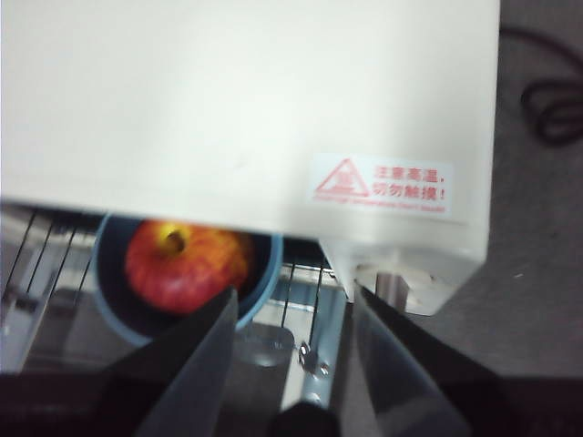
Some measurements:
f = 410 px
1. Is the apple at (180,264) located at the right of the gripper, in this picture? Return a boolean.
false
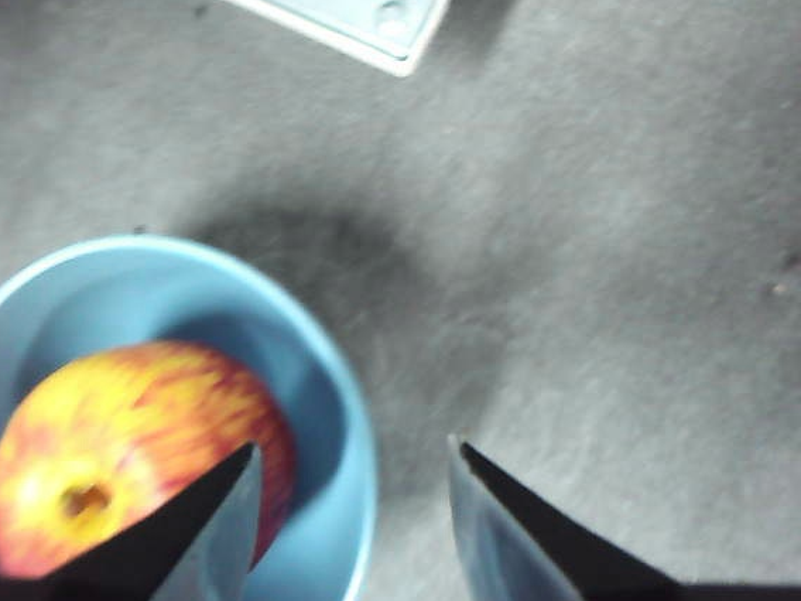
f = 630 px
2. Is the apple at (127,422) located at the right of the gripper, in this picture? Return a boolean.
false
